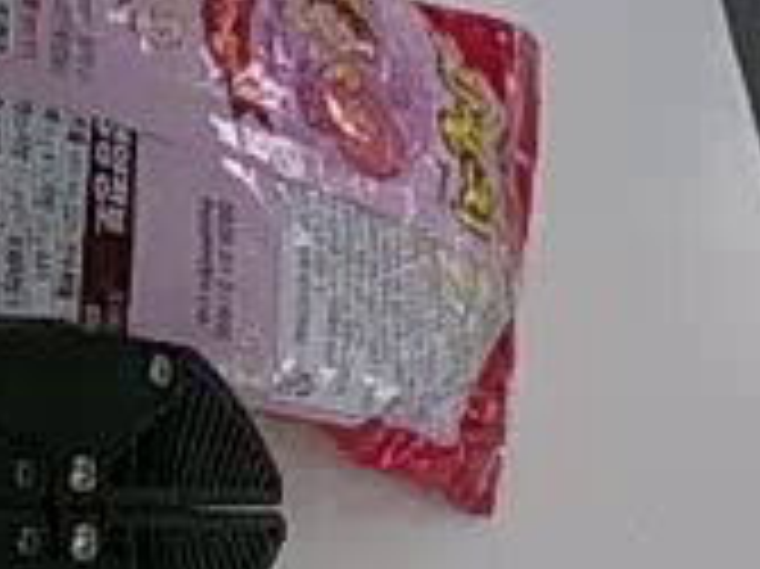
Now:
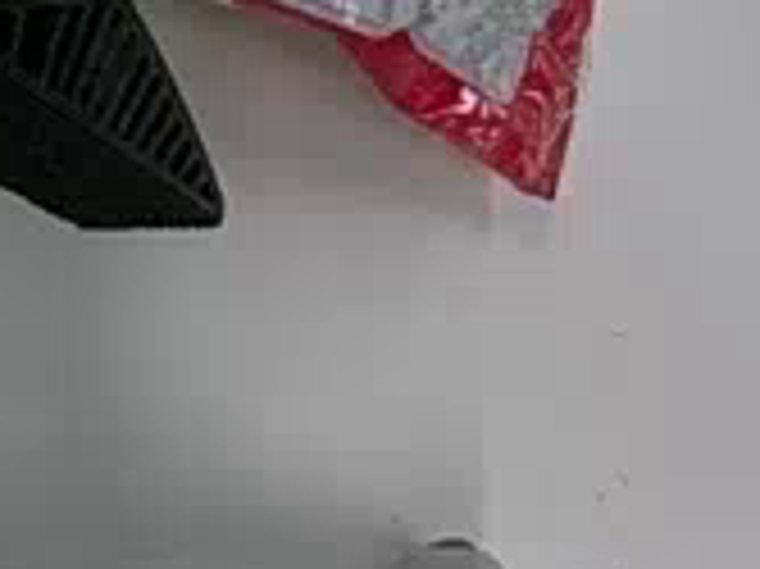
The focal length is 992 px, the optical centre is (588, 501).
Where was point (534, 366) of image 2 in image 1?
out of view
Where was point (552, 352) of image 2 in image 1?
out of view
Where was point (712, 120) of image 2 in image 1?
[636, 337]
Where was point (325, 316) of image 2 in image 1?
out of view
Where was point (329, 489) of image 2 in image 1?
out of view
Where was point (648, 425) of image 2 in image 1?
out of view
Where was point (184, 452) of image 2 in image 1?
out of view
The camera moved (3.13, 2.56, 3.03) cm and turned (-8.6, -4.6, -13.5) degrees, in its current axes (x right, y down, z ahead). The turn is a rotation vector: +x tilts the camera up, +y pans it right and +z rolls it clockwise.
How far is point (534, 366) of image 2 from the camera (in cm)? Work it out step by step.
Same point in image 1: out of view, so can't triangulate
Depth ≈ 34.1 cm
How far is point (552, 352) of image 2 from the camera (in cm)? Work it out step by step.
Same point in image 1: out of view, so can't triangulate
Depth ≈ 34.6 cm
